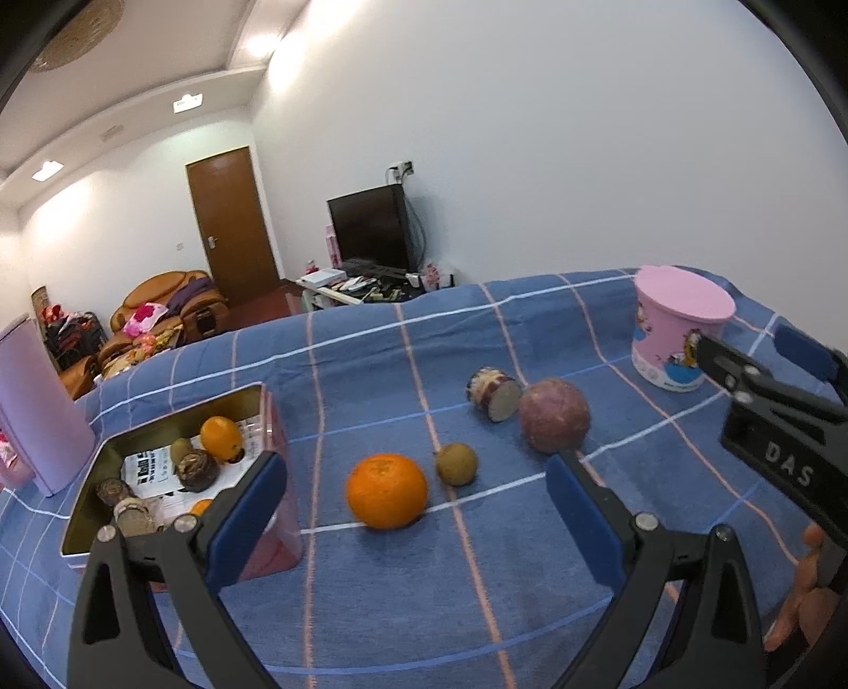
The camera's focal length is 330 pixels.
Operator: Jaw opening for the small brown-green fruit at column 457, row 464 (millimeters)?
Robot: The small brown-green fruit at column 457, row 464: about 26 millimeters.
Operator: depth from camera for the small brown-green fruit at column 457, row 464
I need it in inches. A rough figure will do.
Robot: Roughly 7 inches.
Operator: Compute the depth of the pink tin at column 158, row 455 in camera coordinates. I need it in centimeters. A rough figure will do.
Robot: Somewhere near 23 centimeters.
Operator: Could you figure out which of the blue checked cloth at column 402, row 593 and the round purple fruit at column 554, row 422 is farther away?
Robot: Probably the round purple fruit.
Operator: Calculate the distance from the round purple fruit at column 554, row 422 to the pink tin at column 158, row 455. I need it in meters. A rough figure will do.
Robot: I get 0.34 meters.
